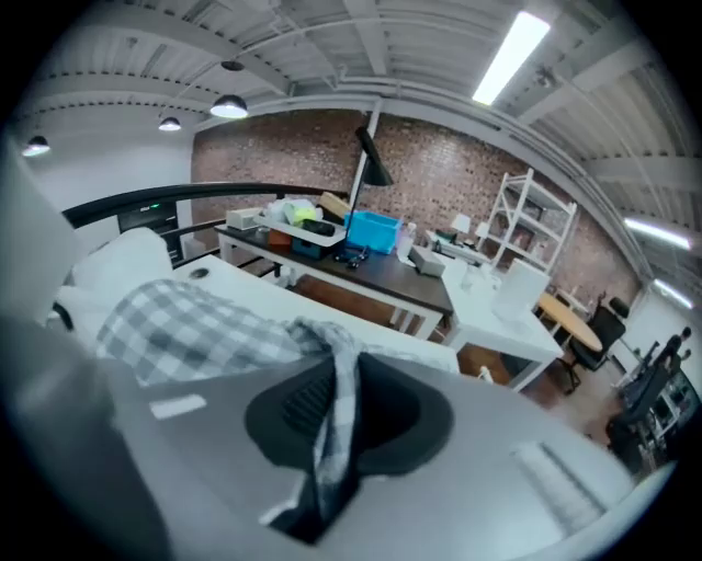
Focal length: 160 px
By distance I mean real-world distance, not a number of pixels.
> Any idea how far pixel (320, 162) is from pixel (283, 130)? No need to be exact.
114 cm
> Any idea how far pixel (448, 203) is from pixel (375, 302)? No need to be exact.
187 cm
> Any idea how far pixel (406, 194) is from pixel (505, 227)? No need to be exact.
165 cm
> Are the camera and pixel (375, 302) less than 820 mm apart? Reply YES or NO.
NO
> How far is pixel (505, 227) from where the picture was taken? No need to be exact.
197 cm
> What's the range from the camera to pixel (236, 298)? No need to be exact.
34 cm
